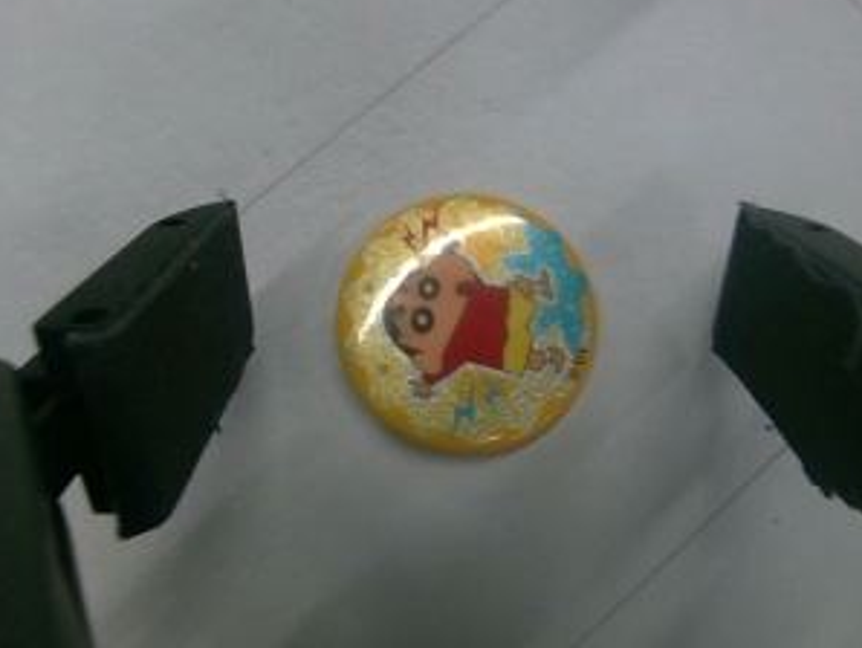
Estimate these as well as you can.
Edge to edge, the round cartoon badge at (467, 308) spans 4.3 cm.
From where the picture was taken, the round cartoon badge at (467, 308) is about 10.6 cm away.
